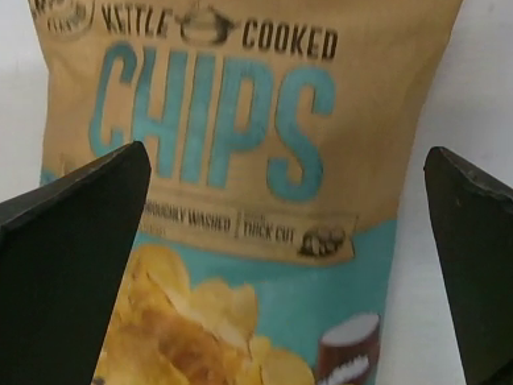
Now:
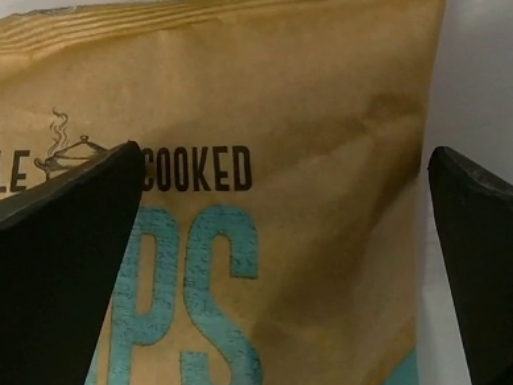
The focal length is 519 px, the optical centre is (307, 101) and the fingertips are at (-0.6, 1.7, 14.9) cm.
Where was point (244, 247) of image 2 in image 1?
[324, 95]
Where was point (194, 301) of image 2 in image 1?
[282, 125]
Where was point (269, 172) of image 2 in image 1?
[347, 52]
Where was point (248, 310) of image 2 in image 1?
[321, 136]
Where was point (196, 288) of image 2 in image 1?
[285, 117]
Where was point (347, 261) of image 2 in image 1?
[386, 119]
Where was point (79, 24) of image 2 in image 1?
out of view
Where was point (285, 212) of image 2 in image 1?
[354, 79]
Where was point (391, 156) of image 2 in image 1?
[423, 59]
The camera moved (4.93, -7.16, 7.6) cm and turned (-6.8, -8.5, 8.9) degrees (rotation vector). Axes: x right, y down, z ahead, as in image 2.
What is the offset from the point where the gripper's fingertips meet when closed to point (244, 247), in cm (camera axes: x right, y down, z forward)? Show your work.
In image 1: (324, 95)
Lens distortion: small
Without the rotation = (324, 95) rotated by (6.8, 8.5, -8.9) degrees = (396, 24)
Parallax in y = 24 − 247 = -223 px
Pixels from centre = 24 − 101 = -77 px
Depth = (focal length × move down − pixels from centre × move ahead) ÷ parallax = (519 × (-7.16) − (-77) × 7.6) ÷ (-223) = (-3716.04 − (-585.2)) ÷ (-223) = -3130.84 ÷ (-223) = 14.0 cm
Right of the camera = (x − centre x) × depth ÷ focal length = (244 − 307) × 14.0 ÷ 519 = -1.7 cm
Down from the camera = (y − centre y) × depth ÷ focal length = (247 − 101) × 14.0 ÷ 519 = 3.9 cm
Offset = (right, down, depth) − fingertips = (-1.7, 3.9, 14.0) − (-0.6, 1.7, 14.9) = (-1.1, 2.2, -0.9) cm
Between the fingers? yes
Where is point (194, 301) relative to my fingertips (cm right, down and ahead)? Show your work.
In image 1: (282, 125)
Lens distortion: small
Without the rotation = (282, 125) rotated by (6.8, 8.5, -8.9) degrees = (358, 61)
Parallax in y = 61 − 301 = -240 px
Pixels from centre = 61 − 101 = -40 px
Depth = (focal length × move down − pixels from centre × move ahead) ÷ parallax = (519 × (-7.16) − (-40) × 7.6) ÷ (-240) = (-3716.04 − (-304)) ÷ (-240) = -3412.04 ÷ (-240) = 14.2 cm
Right of the camera = (x − centre x) × depth ÷ focal length = (194 − 307) × 14.2 ÷ 519 = -3.1 cm
Down from the camera = (y − centre y) × depth ÷ focal length = (301 − 101) × 14.2 ÷ 519 = 5.5 cm
Offset = (right, down, depth) − fingertips = (-3.1, 5.5, 14.2) − (-0.6, 1.7, 14.9) = (-2.5, 3.8, -0.7) cm
Between the fingers? no
